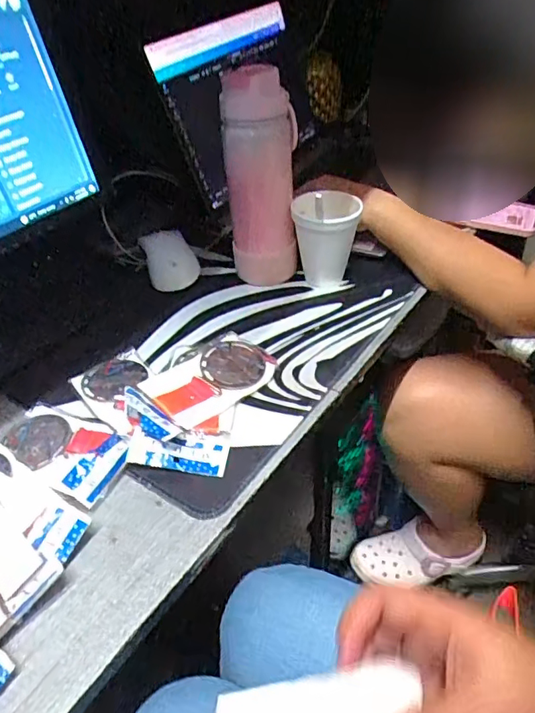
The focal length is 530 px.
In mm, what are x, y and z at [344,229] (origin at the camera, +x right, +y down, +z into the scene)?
(83, -137, 572)

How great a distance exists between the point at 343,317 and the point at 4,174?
397mm

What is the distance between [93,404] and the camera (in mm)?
497

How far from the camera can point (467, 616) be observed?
0.275 meters

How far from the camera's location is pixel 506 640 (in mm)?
273

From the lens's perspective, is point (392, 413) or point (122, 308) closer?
point (122, 308)

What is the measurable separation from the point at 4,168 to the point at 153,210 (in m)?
0.206

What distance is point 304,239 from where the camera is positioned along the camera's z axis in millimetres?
588

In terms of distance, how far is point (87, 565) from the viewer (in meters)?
0.377

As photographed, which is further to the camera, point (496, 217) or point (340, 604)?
point (496, 217)

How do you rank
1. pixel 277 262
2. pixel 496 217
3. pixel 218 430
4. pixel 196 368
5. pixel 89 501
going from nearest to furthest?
pixel 89 501 < pixel 218 430 < pixel 196 368 < pixel 277 262 < pixel 496 217

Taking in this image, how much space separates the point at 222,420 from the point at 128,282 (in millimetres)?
264

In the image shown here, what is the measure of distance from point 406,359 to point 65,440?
1.629ft

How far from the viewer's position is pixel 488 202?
3.283ft

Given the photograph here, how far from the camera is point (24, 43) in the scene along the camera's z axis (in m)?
0.564

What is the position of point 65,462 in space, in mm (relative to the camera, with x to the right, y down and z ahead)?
(-169, 89, 444)

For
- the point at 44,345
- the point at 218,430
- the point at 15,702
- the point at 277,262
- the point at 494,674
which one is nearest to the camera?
the point at 494,674

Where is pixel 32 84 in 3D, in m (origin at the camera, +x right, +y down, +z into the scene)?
(-0.257, -0.298, 0.580)

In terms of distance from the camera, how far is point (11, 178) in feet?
1.892

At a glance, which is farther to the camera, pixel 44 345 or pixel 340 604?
pixel 44 345

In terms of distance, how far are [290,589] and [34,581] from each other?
19.8 cm

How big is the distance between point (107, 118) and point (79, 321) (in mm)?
270

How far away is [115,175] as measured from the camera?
705 millimetres
